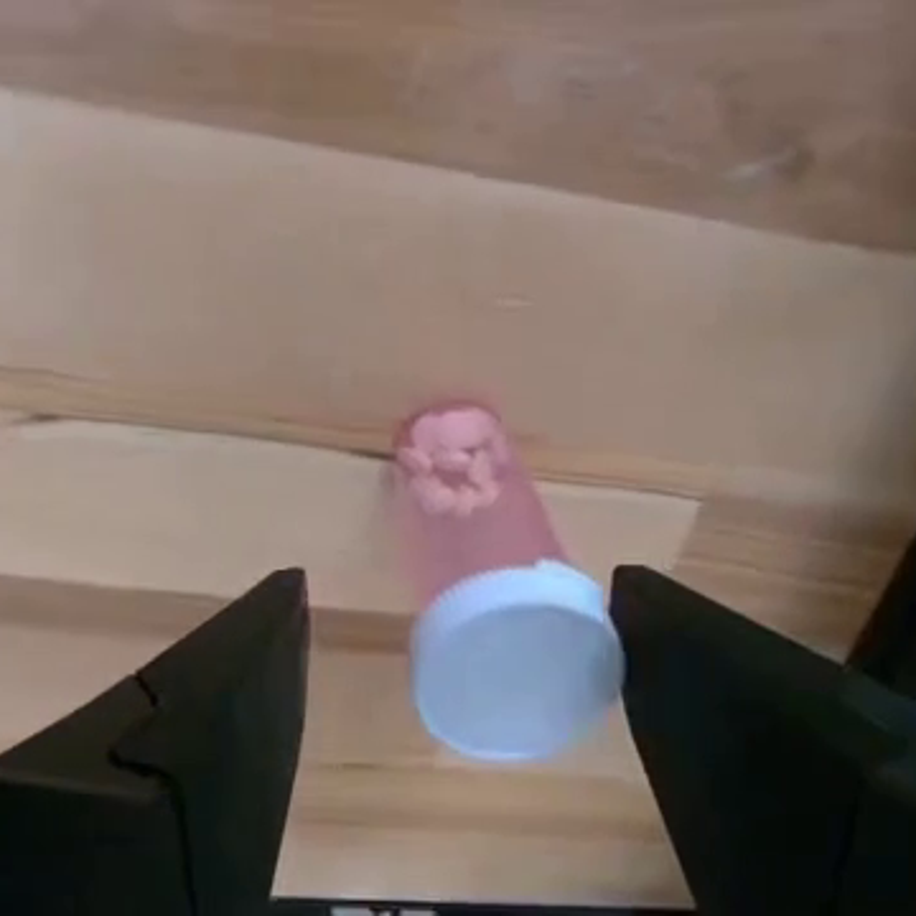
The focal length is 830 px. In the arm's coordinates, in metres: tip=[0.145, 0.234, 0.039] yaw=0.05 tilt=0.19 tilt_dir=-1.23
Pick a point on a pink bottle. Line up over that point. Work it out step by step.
Pink bottle: pixel (487, 599)
Spot straight below the gripper: (475, 598)
Offset right in the image: about 0.000 m
Offset up in the image: about 0.008 m
Image right, in the arm's axes = (cos(yaw), sin(yaw)) = (cos(0.05), sin(0.05)) = (0.999, 0.050)
Image up, in the arm's axes = (-sin(yaw), cos(yaw)) = (-0.050, 0.999)
Move = offset right * image right + offset up * image up = 0.000 * (0.999, 0.050) + 0.008 * (-0.050, 0.999) = (0.000, 0.008) m
Goal = tip + move = (0.145, 0.234) + (0.000, 0.008) = (0.145, 0.242) m
Length of the move = sqrt(0.000^2 + 0.008^2) = 0.008 m
Lined up before moving (within 0.02 m)? 0.008 < 0.02, so yes
